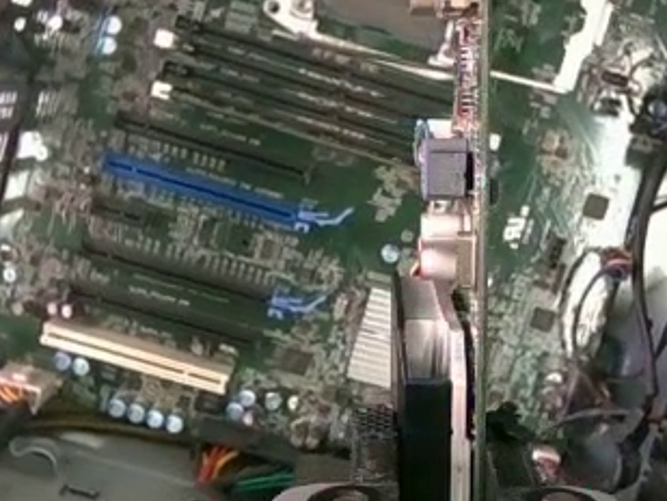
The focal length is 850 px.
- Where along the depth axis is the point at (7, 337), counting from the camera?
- Its depth is about 0.412 m.
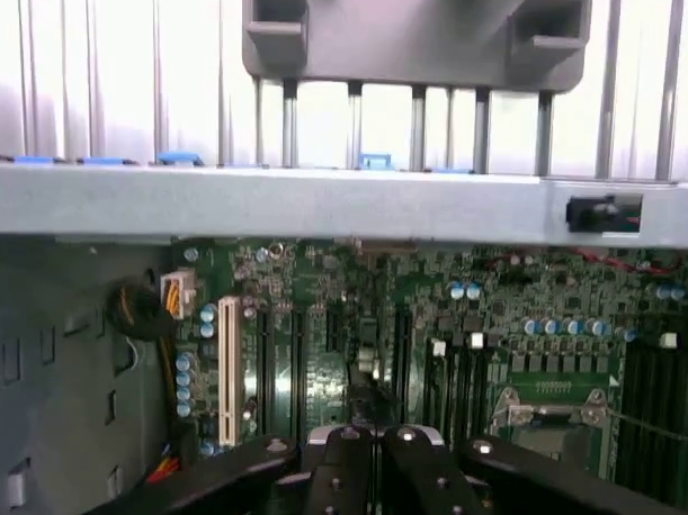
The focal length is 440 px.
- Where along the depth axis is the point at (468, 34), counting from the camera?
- Its depth is about 0.267 m.
